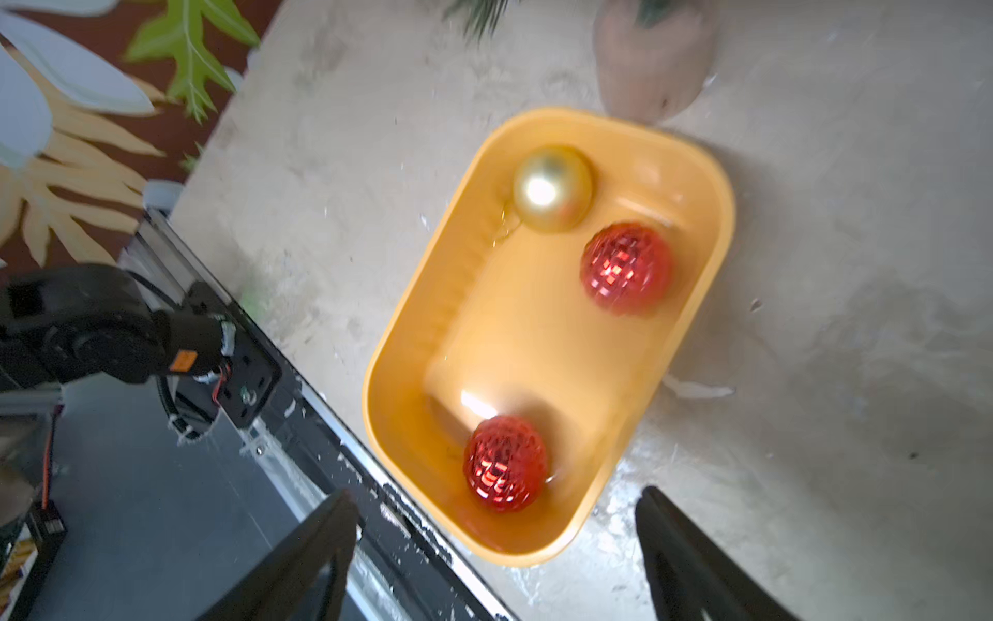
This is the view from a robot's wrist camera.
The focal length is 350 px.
(1) So in this frame, is the gold bauble at pixel [553, 179] off to the left or the right of the gripper?
Solution: Right.
(2) Considering only the vertical axis of the image, is the red bauble at pixel [505, 467] down or up from the tray at pixel [498, 339]?
Solution: Down.
(3) Which 3D move takes the gold bauble at pixel [553, 179] to the red bauble at pixel [505, 467], stated as camera left/right, up/down and forward/back distances? Use inches.
Solution: Left 1.3 inches / down 6.7 inches / back 0.9 inches.
